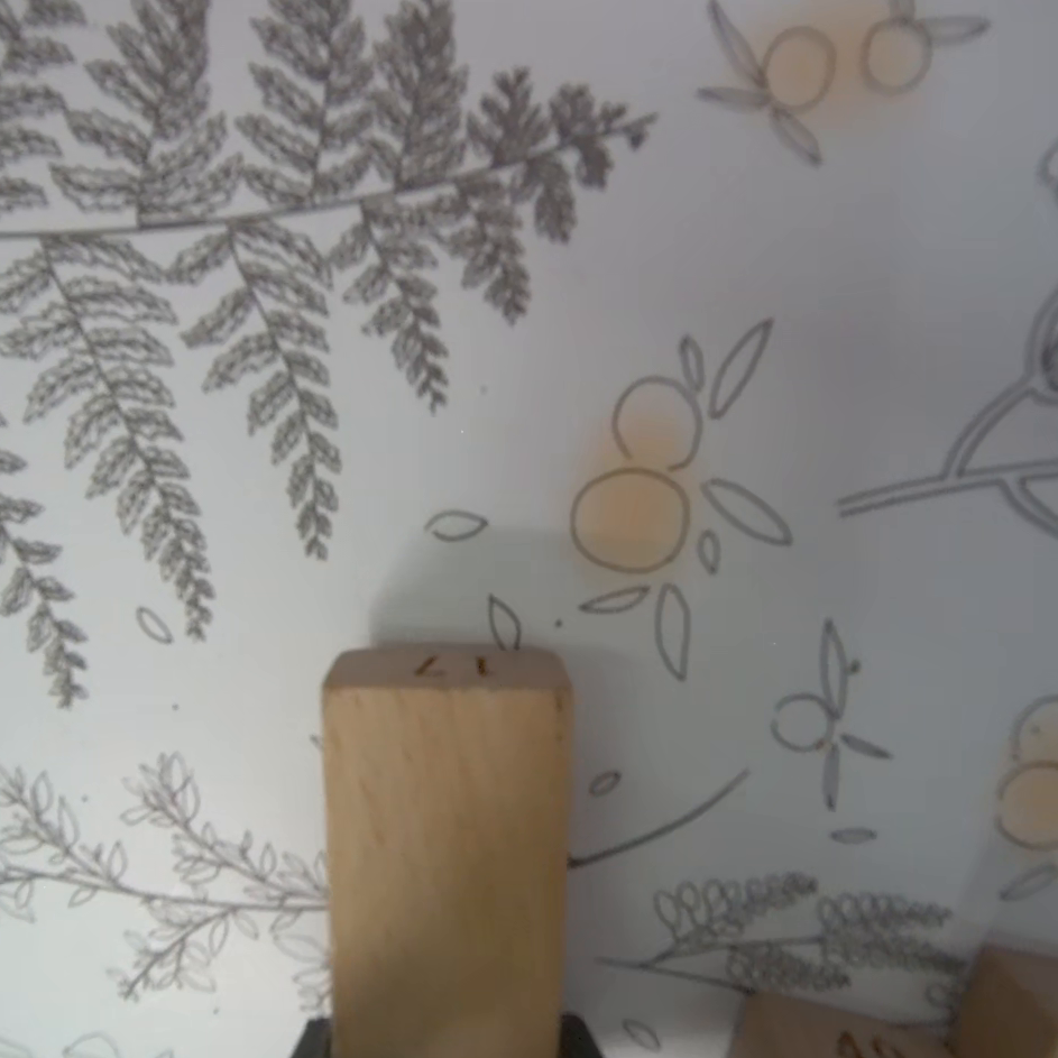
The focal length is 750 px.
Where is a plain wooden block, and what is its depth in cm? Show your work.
Pixel: (449, 724)
Edges: (332, 971), (561, 971)
Size in pixels = 561 − 332 = 229 px
Actual size ≈ 2.5 cm
Distance = focal length × actual size / size in pixels = 750 × 2.5 / 229 = 8.2 cm
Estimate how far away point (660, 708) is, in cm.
9.2
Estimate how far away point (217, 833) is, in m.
0.101
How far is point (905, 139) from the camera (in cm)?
7.7
